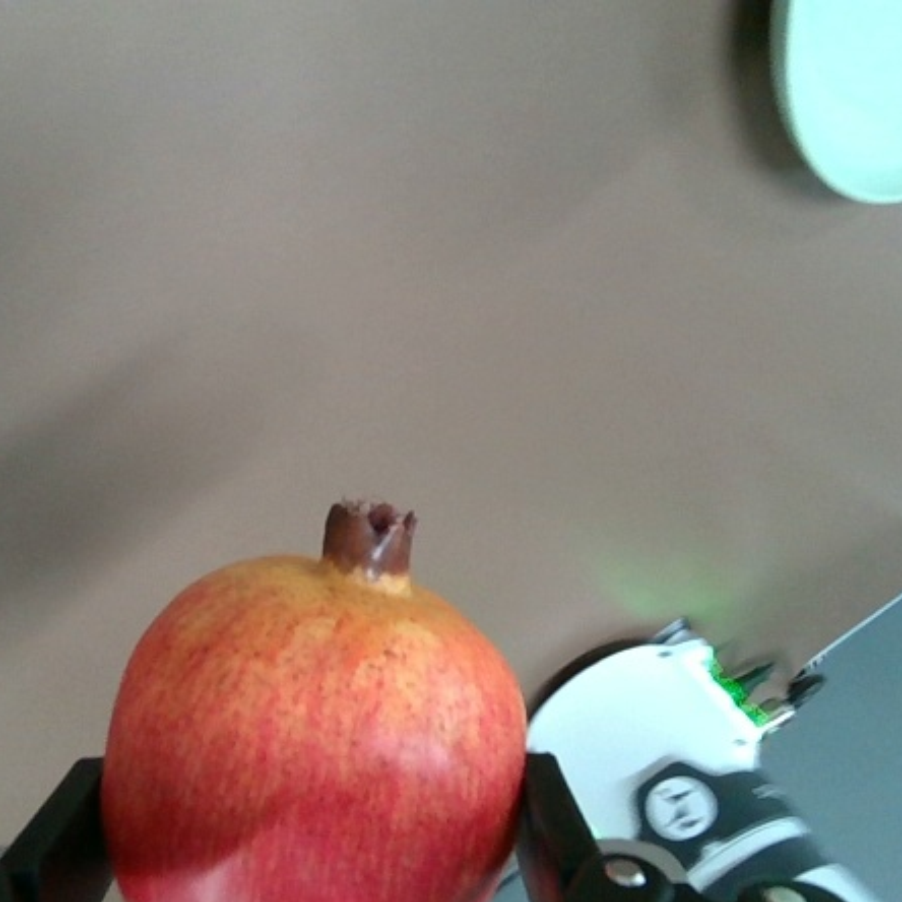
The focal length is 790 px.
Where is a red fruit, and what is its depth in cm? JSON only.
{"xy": [315, 742], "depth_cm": 11.8}
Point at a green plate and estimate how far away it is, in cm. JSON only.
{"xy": [894, 90], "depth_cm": 37.4}
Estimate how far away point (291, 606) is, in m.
0.133
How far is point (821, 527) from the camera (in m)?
0.596
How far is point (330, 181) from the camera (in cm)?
30.3
